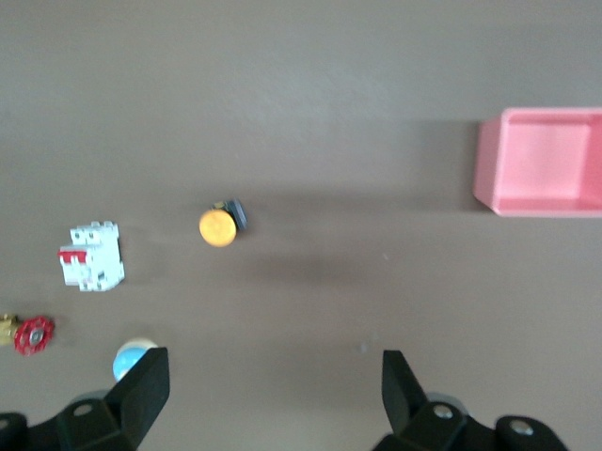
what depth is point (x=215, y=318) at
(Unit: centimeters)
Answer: 50.0 centimeters
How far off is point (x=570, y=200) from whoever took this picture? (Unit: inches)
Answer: 17.6 inches
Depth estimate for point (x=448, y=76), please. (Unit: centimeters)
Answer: 42.4 centimeters
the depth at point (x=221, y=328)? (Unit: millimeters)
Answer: 503 millimeters
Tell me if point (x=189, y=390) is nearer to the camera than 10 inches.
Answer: No
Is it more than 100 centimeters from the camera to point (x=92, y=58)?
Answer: No
